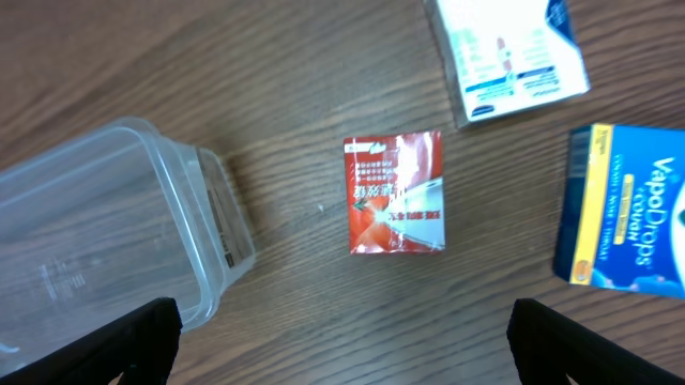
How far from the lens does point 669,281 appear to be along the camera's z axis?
0.23m

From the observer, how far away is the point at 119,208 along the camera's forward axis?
318mm

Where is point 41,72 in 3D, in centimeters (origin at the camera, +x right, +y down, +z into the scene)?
(-27.9, -11.2, 32.2)

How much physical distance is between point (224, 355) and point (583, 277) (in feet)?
0.97

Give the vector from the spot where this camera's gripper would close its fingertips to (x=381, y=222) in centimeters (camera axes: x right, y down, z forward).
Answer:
(3.1, -1.2, 15.9)

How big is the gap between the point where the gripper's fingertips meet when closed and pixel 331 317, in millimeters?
214

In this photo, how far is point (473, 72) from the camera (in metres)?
0.23

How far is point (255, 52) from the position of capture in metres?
0.29

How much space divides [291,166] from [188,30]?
0.492ft

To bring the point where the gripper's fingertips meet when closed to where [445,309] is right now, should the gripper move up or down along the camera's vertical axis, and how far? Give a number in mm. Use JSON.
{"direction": "down", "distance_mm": 62}

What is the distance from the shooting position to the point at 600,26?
255mm

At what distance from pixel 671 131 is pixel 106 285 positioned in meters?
0.47

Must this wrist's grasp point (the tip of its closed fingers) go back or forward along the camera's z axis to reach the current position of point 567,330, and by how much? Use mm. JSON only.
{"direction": "back", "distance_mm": 23}

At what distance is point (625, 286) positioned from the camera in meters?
0.23

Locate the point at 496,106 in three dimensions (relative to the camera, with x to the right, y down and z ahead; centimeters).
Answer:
(10.4, -5.6, 23.0)

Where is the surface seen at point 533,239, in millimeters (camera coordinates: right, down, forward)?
(152, 37, 269)

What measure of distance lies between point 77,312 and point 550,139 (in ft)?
1.46

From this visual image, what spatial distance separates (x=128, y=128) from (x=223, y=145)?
4.10 inches

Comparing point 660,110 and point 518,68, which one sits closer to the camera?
point 518,68

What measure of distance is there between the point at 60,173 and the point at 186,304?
150mm

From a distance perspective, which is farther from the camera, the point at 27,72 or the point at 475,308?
the point at 27,72

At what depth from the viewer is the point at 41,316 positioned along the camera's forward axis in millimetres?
335

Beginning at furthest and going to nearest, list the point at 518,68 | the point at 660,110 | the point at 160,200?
the point at 160,200 → the point at 660,110 → the point at 518,68

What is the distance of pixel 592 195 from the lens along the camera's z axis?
235mm

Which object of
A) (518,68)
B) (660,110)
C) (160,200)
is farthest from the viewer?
(160,200)

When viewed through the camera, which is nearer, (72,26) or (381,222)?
(381,222)

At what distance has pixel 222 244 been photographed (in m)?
0.23
